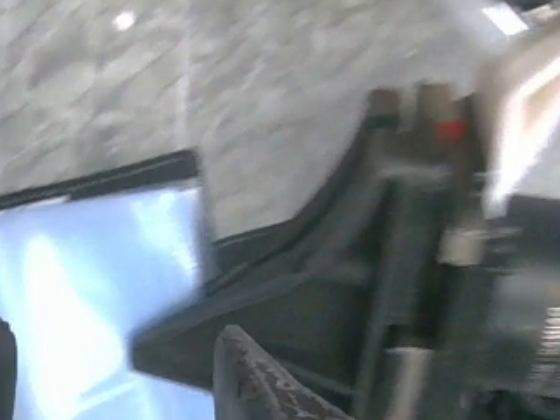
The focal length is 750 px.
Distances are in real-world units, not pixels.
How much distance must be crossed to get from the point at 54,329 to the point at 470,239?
0.144 metres

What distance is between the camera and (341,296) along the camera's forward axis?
219 millimetres

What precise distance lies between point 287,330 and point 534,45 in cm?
10.5

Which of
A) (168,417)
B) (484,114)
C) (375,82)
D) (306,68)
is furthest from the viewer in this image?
(375,82)

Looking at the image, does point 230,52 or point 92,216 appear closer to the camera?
point 92,216

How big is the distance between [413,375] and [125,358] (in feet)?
0.344

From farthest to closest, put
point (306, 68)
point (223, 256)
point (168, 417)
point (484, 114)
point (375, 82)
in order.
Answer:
point (375, 82), point (306, 68), point (223, 256), point (168, 417), point (484, 114)

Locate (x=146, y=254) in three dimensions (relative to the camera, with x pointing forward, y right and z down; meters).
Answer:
(0.265, -0.049, 0.016)

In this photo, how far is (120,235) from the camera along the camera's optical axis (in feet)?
0.865

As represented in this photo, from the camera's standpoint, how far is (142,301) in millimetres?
263

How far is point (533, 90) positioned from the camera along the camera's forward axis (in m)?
0.182

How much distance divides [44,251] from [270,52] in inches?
5.38

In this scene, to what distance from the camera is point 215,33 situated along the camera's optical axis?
0.310 metres

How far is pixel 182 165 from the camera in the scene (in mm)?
300

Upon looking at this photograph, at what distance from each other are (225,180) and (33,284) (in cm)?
9.8

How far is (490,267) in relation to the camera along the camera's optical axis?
0.188m

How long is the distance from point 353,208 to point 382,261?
17 mm

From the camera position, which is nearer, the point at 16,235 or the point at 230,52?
the point at 16,235

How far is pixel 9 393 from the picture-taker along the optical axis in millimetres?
134

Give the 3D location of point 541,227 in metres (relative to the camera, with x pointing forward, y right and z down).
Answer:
(0.210, 0.067, 0.005)

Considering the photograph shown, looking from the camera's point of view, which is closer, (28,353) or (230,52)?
(28,353)

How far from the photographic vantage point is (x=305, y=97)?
0.342 metres

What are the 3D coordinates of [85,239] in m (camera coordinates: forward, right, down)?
(0.258, -0.069, 0.010)
